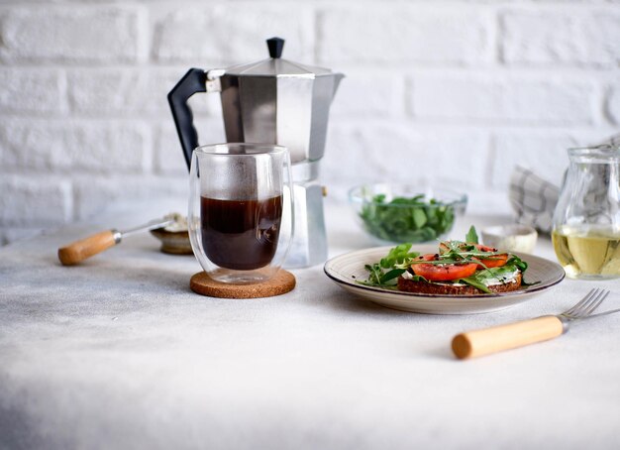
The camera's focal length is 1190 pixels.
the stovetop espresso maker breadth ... 17.5 centimeters
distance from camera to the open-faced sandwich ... 100.2 centimeters
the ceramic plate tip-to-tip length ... 19.6 centimeters
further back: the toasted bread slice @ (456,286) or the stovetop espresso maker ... the stovetop espresso maker
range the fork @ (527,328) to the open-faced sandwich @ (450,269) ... 10.0 centimeters
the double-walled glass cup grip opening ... 9.3 centimeters
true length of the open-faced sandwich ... 13.5 centimeters
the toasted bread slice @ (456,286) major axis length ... 10.2 centimeters
